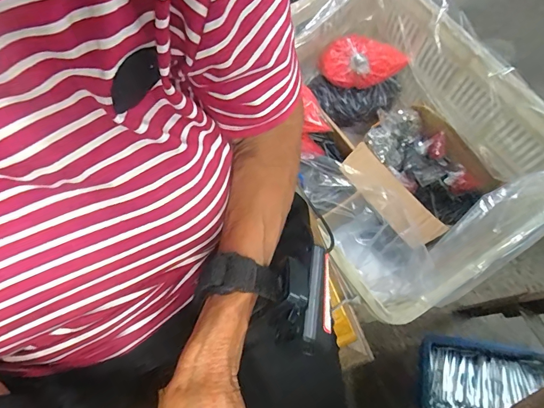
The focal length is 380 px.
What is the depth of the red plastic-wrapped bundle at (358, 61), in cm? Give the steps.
Edges: (323, 50), (397, 73)
Real size ~ 16.1 cm
Apparent size = sqrt((397 - 323)**2 + (73 - 50)**2) = 77 px
Distance from the camera = focal length * real size / apparent size = 380 * 16.1 / 77 = 79.5 cm
